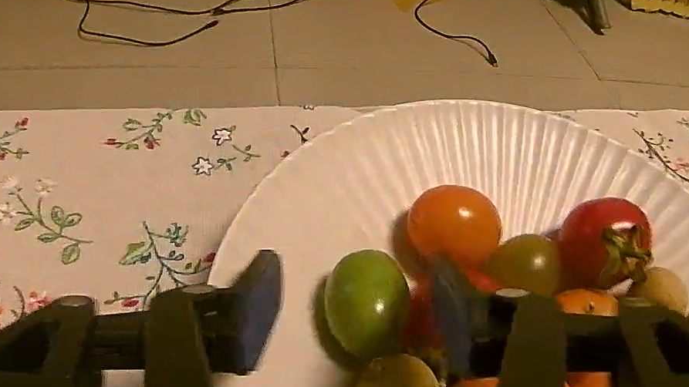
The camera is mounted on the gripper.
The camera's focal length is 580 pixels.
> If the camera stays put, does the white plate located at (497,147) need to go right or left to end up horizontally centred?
Left.
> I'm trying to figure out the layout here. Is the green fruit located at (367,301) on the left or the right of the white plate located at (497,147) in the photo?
Left.
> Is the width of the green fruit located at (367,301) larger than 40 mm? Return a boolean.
False
